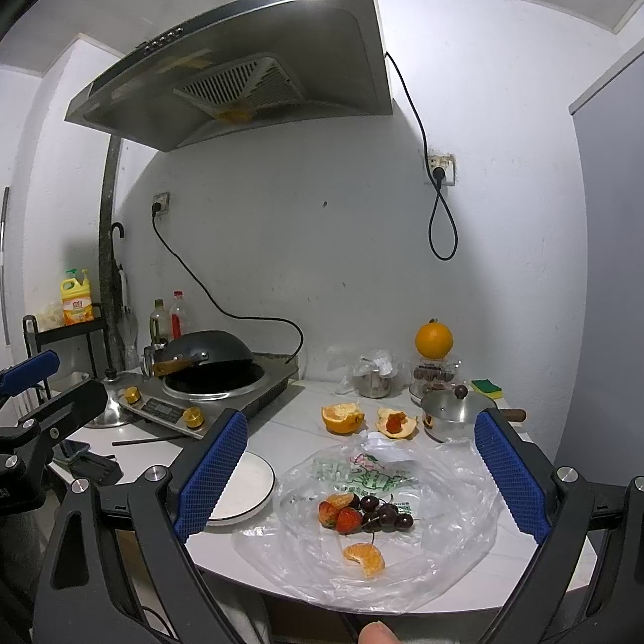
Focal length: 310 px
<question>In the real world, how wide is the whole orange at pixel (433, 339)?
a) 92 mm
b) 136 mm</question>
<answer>a) 92 mm</answer>
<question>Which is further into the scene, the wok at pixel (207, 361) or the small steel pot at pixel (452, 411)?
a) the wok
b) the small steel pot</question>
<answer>a) the wok</answer>
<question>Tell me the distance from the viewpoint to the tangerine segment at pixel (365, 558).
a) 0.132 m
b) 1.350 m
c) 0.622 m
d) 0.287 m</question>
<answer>d) 0.287 m</answer>
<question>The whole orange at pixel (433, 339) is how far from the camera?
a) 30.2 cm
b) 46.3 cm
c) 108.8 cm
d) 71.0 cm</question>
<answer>d) 71.0 cm</answer>
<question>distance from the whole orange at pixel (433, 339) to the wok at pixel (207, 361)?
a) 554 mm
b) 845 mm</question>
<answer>a) 554 mm</answer>
